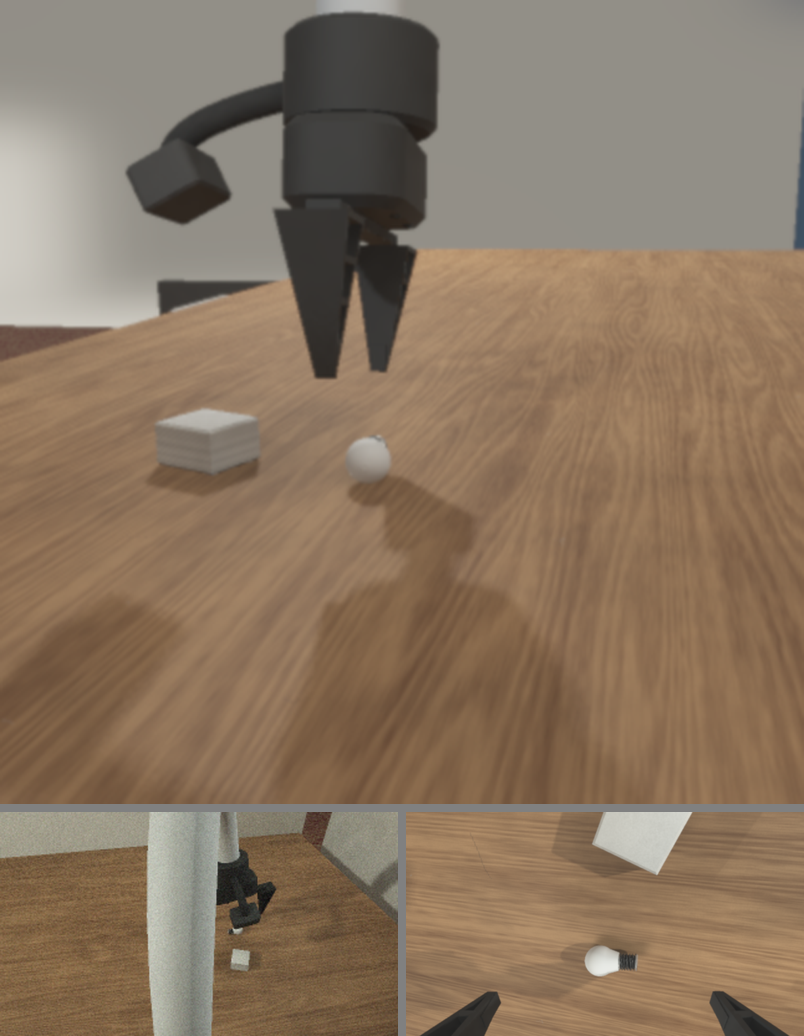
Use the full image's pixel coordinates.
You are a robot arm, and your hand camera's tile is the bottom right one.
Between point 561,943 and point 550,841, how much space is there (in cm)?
7.1

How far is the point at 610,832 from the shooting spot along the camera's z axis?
0.094 meters

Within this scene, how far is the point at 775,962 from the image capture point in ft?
0.430

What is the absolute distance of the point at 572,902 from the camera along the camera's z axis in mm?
139

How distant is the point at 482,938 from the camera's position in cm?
16.8

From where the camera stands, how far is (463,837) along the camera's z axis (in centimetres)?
13.2

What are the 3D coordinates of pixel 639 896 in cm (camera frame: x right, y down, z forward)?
(2.1, -1.7, 12.8)

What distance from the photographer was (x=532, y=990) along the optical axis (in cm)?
18.6

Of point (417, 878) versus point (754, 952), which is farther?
point (417, 878)

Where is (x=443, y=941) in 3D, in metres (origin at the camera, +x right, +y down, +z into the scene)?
(-0.138, 0.015, 0.178)

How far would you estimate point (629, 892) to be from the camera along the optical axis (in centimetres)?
12.8

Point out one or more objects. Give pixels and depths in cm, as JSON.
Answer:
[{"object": "bulb", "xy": [608, 961], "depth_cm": 13.4}, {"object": "block", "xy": [640, 836], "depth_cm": 9.2}]

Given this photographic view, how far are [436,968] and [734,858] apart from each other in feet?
0.837

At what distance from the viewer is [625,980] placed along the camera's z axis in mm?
160

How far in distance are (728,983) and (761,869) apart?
7.8cm

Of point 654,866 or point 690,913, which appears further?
point 690,913

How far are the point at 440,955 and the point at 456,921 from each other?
4.7 centimetres

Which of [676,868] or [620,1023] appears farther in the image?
[620,1023]
